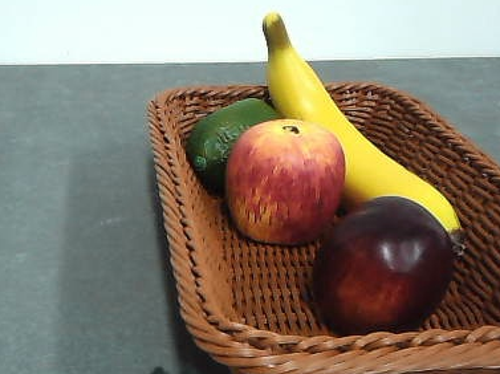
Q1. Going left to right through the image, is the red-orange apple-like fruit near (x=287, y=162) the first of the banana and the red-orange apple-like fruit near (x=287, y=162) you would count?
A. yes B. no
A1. A

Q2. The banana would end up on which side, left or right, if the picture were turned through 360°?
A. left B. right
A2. B

